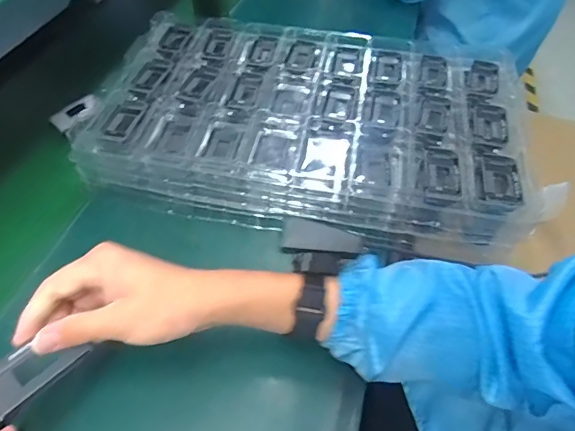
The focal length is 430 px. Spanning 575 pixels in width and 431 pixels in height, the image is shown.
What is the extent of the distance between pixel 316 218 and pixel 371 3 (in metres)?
0.62

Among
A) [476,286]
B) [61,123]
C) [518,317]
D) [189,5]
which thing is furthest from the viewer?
[189,5]

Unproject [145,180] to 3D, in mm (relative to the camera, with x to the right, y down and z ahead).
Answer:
(-162, -40, 487)

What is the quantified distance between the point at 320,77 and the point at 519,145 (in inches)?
9.89

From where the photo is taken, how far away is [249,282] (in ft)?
1.14

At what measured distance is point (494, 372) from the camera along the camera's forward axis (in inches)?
13.50

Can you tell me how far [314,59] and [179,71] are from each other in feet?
0.62

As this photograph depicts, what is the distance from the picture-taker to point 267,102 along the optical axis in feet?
1.87

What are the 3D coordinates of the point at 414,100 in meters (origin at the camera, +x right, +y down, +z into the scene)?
(0.159, -0.145, 0.556)

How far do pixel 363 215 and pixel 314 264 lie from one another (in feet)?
0.44

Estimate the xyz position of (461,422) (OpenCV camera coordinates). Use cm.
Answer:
(20.2, 24.2, 51.6)

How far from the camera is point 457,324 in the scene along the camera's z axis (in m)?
0.34

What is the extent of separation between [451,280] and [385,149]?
20.5 cm

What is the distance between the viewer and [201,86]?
56.5cm

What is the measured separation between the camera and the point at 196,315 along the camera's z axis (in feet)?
1.09

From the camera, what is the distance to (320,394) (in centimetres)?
38.8

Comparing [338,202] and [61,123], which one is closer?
[338,202]

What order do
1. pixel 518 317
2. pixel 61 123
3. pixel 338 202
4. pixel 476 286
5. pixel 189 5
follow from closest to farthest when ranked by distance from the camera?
pixel 518 317 → pixel 476 286 → pixel 338 202 → pixel 61 123 → pixel 189 5

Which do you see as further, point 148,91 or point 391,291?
point 148,91

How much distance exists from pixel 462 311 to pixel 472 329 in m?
0.02

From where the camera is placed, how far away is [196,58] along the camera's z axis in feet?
1.93

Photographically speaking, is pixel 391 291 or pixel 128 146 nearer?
pixel 391 291

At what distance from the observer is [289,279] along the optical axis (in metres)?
0.36
